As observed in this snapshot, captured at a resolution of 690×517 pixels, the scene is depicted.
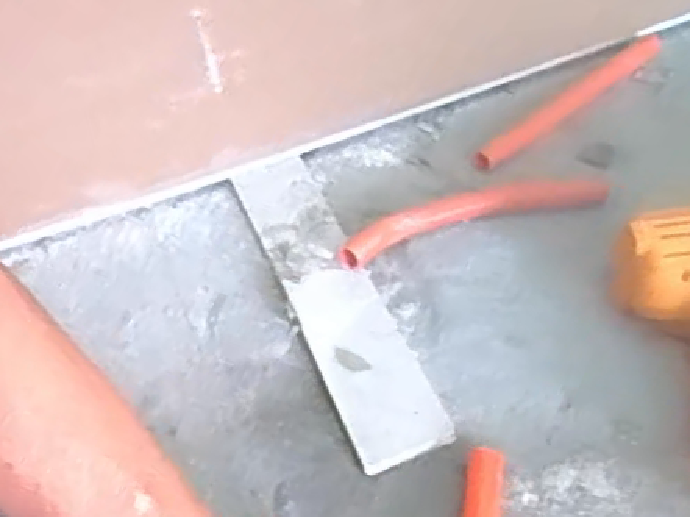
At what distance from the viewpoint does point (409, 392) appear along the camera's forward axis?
1.873 feet

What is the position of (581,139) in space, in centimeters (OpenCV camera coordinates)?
(20.0, -10.1, 74.1)

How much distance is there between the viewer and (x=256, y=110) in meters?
0.71

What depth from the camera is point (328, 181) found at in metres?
0.73

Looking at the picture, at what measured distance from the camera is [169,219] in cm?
72.0

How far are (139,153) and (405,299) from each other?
0.24 meters

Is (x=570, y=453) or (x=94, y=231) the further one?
(x=94, y=231)

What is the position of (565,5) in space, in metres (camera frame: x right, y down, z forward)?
(0.260, -0.297, 1.029)

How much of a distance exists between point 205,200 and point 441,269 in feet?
0.69

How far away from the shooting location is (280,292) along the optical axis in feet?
2.11

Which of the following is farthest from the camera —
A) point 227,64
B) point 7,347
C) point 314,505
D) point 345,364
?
point 227,64

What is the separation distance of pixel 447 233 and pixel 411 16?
19.7 cm

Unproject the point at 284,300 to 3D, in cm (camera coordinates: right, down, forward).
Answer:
(-4.4, 3.1, 63.9)

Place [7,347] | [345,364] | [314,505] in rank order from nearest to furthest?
[7,347]
[314,505]
[345,364]

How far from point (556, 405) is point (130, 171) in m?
0.37

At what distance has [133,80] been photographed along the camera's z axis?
0.68 m

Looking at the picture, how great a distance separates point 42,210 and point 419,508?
1.252 feet

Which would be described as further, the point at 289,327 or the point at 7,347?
the point at 289,327

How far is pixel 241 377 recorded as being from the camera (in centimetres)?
60.6

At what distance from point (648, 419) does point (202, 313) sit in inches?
12.57

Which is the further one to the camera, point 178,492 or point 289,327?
point 289,327

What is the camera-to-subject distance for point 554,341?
59.8cm

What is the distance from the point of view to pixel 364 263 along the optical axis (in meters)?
0.65
